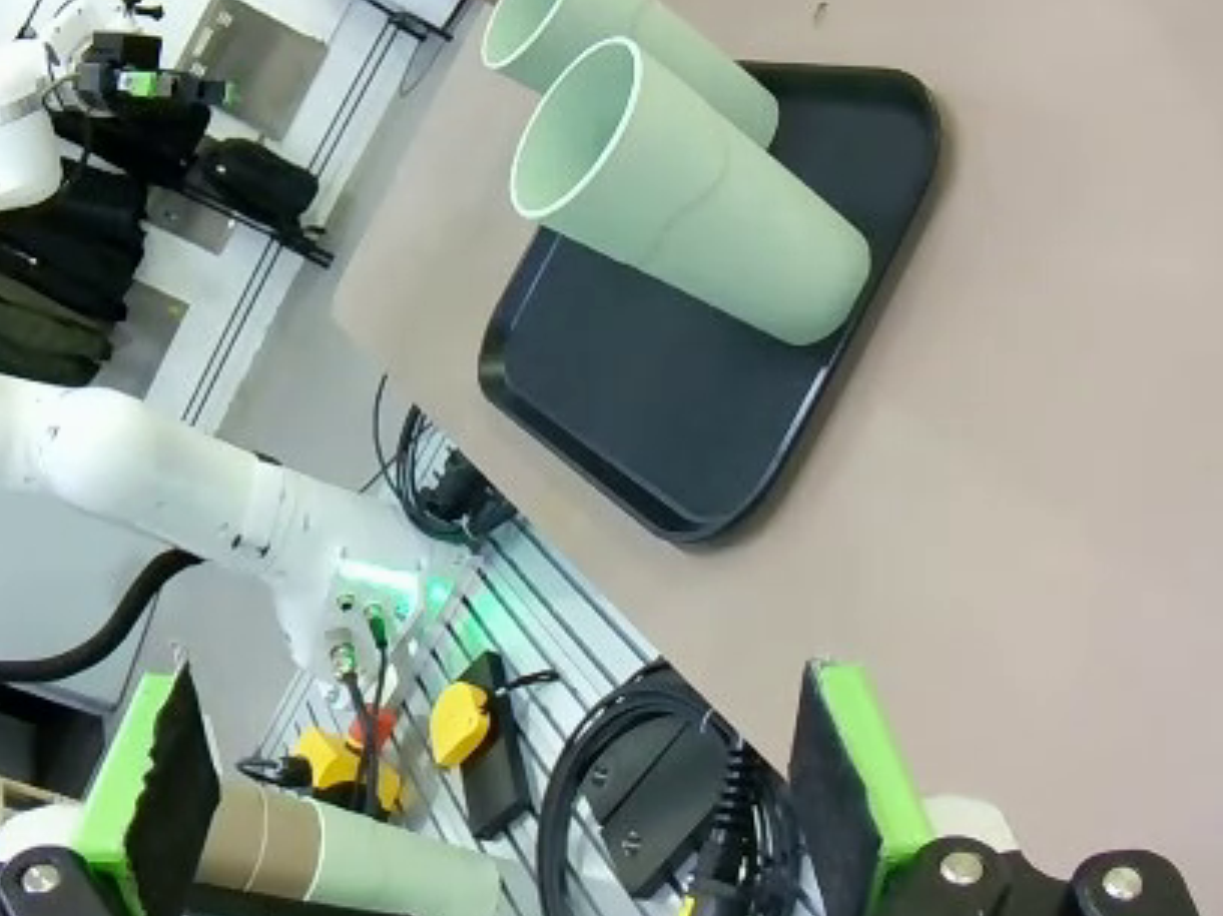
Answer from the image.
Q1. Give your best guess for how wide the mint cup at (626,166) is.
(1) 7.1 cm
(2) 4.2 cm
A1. 1

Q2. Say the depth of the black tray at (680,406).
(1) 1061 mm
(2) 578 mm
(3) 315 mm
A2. 2

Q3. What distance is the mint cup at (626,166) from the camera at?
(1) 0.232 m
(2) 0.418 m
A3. 2

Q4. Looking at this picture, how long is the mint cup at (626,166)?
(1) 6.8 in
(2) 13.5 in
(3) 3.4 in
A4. 1

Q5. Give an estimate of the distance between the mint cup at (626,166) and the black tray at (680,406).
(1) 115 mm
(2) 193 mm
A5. 2

